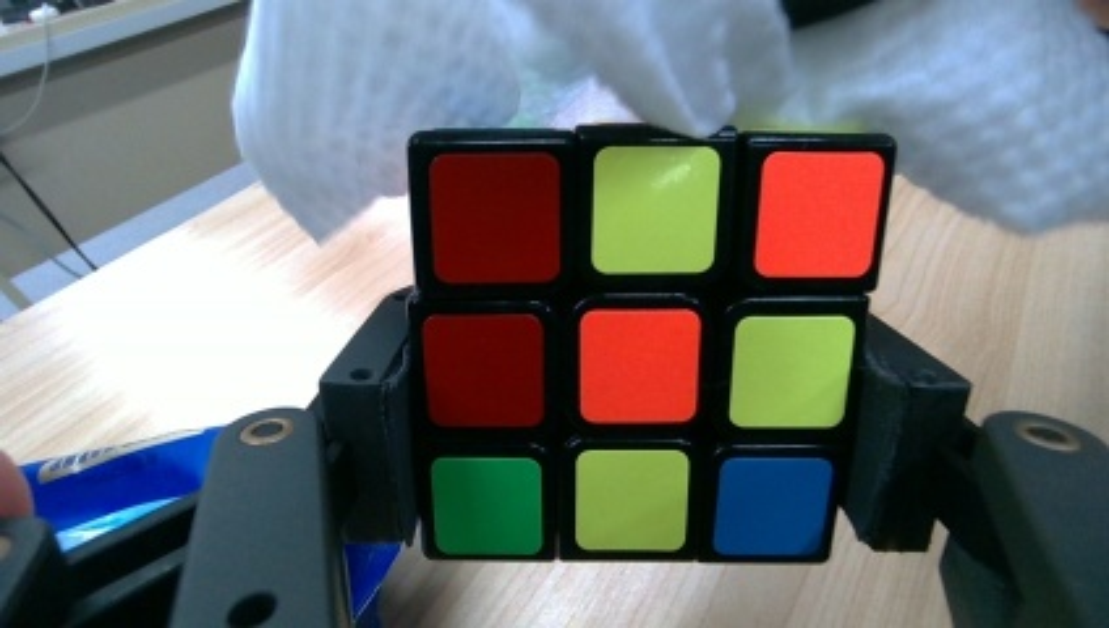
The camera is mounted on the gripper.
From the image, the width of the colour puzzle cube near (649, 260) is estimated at 6.0 cm.
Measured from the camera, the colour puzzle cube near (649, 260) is 7.3 cm away.
